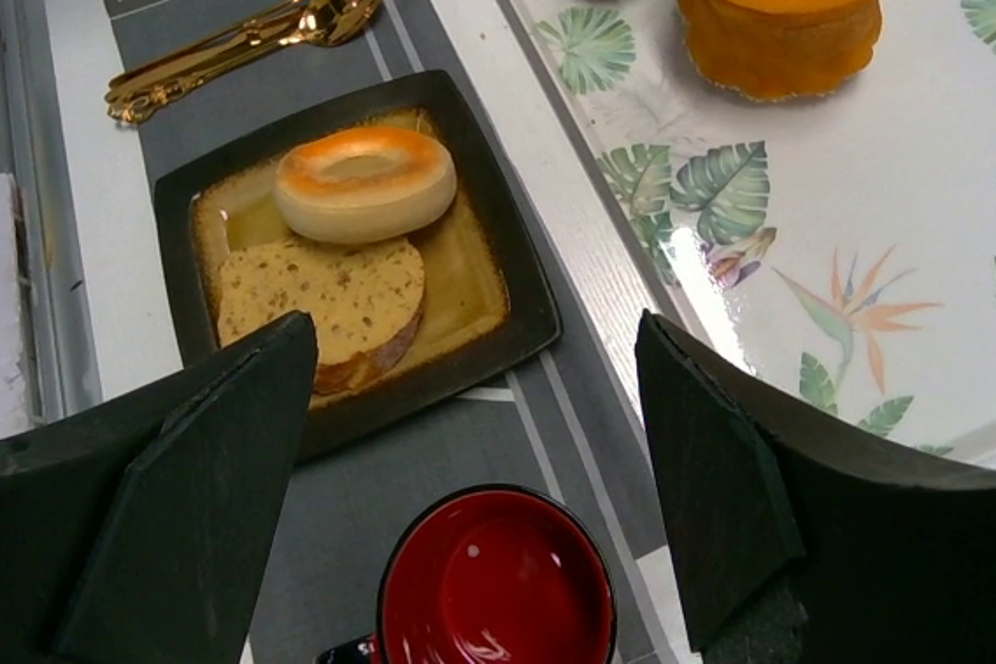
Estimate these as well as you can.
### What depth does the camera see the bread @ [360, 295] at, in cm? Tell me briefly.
Its depth is about 36.0cm.

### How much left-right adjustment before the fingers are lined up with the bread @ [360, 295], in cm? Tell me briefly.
About 7.0cm left.

